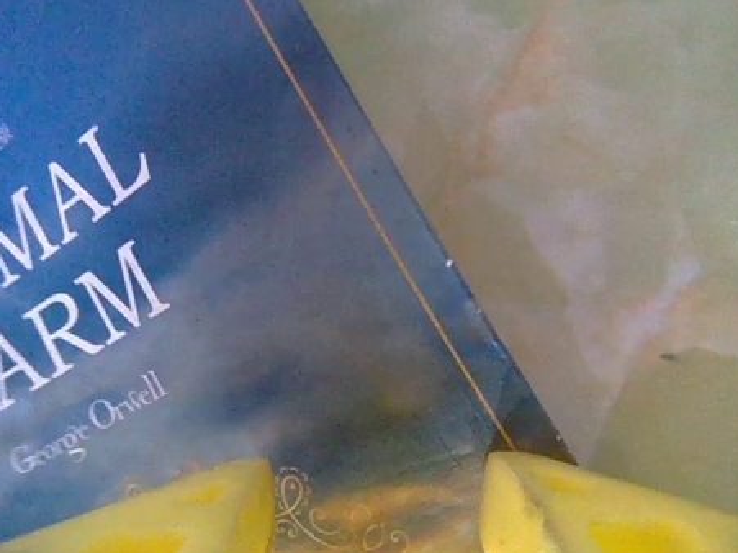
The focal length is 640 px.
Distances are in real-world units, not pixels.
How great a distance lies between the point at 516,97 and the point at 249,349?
53mm

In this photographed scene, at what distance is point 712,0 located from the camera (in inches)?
2.89

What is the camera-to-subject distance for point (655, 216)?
0.270 feet

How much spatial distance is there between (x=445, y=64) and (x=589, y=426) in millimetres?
56

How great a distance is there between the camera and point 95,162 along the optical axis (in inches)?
3.66

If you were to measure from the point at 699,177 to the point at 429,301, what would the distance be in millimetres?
38

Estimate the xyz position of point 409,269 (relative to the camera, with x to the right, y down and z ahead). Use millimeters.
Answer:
(6, -1, 86)

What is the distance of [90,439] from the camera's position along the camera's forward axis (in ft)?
0.35

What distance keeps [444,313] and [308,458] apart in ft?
0.10

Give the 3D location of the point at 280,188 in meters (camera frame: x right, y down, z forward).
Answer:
(-0.012, -0.012, 0.087)

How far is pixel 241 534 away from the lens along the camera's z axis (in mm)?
76

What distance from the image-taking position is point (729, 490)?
0.285 ft

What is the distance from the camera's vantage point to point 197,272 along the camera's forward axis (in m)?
0.09

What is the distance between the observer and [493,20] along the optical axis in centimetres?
8.5

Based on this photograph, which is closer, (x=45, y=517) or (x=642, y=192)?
(x=642, y=192)

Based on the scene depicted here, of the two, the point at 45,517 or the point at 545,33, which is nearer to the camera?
the point at 545,33

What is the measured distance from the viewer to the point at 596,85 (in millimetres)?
81

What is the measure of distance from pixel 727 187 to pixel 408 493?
60mm

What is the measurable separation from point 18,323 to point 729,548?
10.3cm

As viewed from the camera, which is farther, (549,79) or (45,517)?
(45,517)

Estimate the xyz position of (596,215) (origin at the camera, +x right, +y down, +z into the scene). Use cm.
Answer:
(3.1, -0.8, 8.6)
